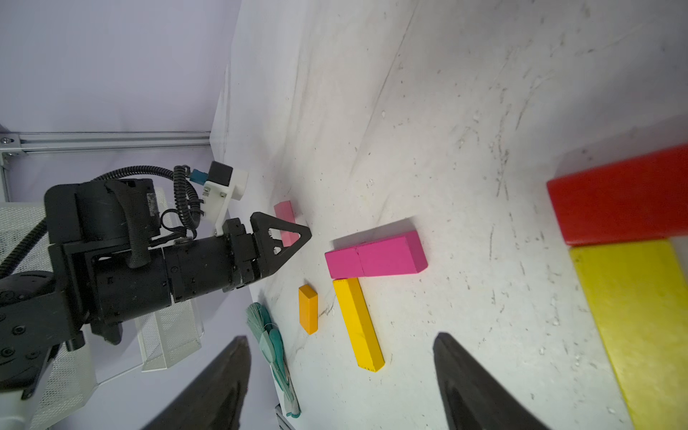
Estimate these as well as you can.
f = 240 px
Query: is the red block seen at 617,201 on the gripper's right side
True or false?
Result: True.
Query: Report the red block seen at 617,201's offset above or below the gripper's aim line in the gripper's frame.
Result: Up: 4.7 cm.
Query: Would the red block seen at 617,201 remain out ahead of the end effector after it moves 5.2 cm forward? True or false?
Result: False.
